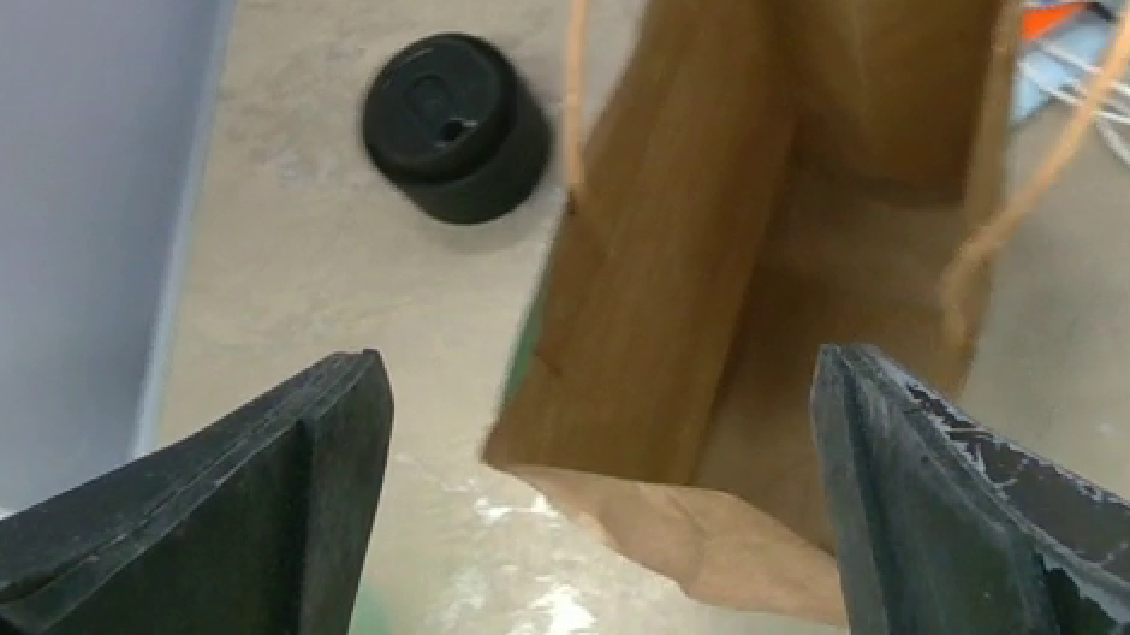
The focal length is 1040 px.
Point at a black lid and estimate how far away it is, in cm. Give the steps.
Location: (455, 133)
Opposite edges: (390, 61), (526, 198)
Size in pixels = sqrt((526 - 390)^2 + (198 - 61)^2) = 193 px
Real size ≈ 9.8 cm
Distance from the camera = focal length * real size / size in pixels = 1040 * 9.8 / 193 = 52.8 cm
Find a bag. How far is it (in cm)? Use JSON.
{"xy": [640, 424], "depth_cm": 36.5}
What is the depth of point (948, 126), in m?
0.43
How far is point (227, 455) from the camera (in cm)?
9.9
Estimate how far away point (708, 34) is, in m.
0.33
